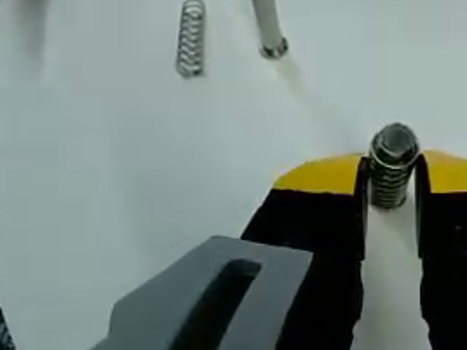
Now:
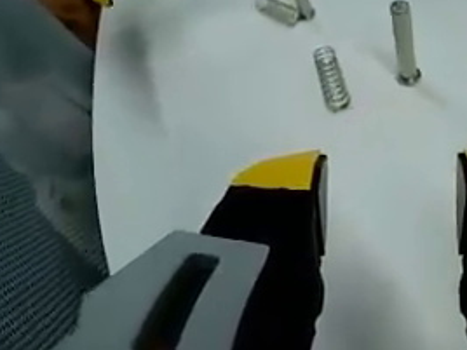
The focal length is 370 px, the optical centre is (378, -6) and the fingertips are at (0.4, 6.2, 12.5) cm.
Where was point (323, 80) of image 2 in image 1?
[183, 38]
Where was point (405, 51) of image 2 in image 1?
[265, 20]
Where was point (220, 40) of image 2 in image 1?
out of view
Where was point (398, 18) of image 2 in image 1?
out of view
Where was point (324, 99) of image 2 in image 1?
[177, 61]
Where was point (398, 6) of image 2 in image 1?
out of view
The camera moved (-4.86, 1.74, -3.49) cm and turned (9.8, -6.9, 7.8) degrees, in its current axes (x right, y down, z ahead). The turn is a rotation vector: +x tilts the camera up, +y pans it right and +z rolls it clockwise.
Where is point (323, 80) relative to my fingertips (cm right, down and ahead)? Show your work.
Match in image 1: (183, 38)
Lens distortion: too large to triangulate
Estimated depth ≈ 23.8 cm
Right of the camera ≈ -3.7 cm
Down from the camera ≈ 5.7 cm
From the fingertips = (right, down, depth) - fingertips = (-3.7, 5.7, 23.8) - (0.4, 6.2, 12.5) = (-4.1, -0.5, 11.3) cm
Between the fingers? no
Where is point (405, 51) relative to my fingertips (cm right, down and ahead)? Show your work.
Match in image 1: (265, 20)
Lens distortion: small
Without the rotation = (265, 20) rotated by (-9.8, 6.9, -7.8) degrees = (318, 96)
Disparity in x = 318 - 405 = -87 px
Pixels from centre = 318 - 378 = -60 px
Depth = (focal length * move right - pixels from centre * move ahead) / disparity = (370 * (-4.86) - (-60) * (-3.49)) / (-87) = (-1798.2 - 209.4) / (-87) = -2007.6 / (-87) = 23.1 cm
Right of the camera = (x - centre x) * depth / focal length = (405 - 378) * 23.1 / 370 = 1.7 cm
Down from the camera = (y - centre y) * depth / focal length = (51 - (-6)) * 23.1 / 370 = 3.6 cm
From the fingertips = (right, down, depth) - fingertips = (1.7, 3.6, 23.1) - (0.4, 6.2, 12.5) = (1.3, -2.6, 10.6) cm
Between the fingers? no
